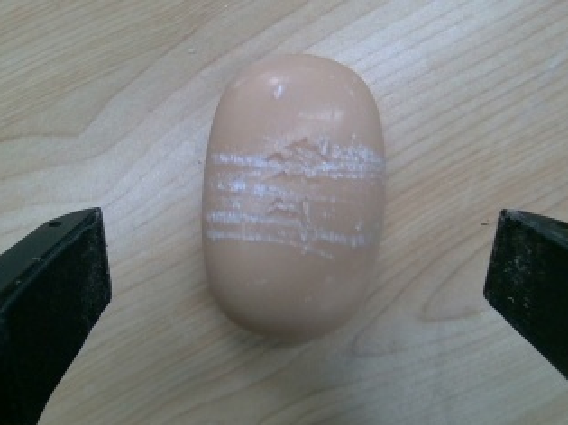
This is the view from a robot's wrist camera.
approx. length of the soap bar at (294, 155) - 90 millimeters
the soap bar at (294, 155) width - 55 millimeters
